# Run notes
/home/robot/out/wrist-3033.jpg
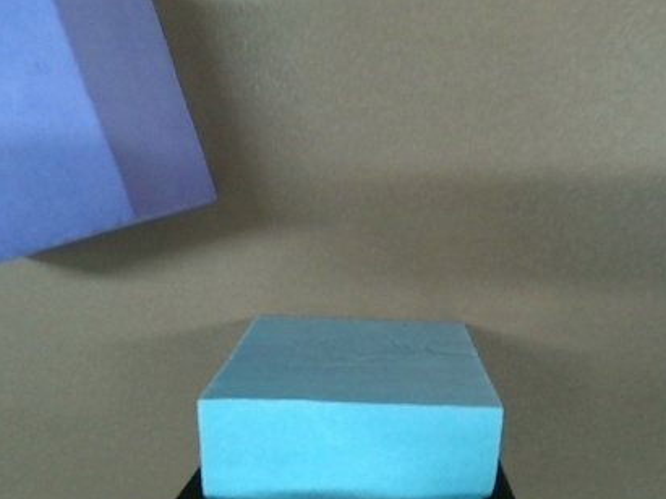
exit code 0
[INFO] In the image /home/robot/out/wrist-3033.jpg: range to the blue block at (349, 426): 12.7 centimetres.
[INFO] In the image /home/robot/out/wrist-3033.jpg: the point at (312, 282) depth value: 17.9 centimetres.
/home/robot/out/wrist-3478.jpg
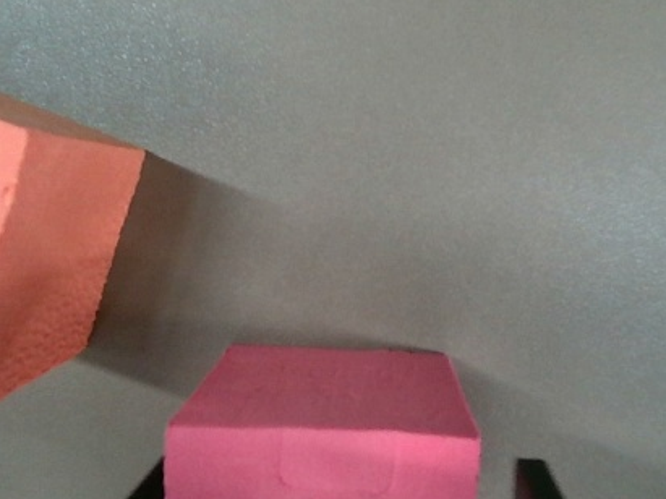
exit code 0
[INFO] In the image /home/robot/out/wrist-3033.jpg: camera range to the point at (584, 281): 17.3 centimetres.
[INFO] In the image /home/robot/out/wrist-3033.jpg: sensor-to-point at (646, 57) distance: 16.2 centimetres.
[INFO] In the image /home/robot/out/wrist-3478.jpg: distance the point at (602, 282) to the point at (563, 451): 5.1 centimetres.
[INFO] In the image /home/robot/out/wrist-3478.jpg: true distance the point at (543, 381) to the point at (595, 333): 2.0 centimetres.
